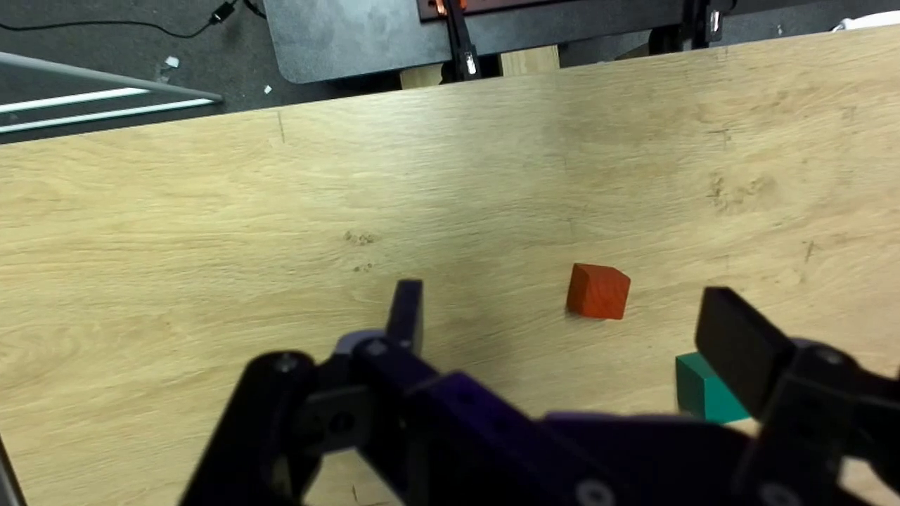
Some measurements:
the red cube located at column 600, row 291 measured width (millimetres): 52
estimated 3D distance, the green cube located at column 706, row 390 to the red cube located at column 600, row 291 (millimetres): 141
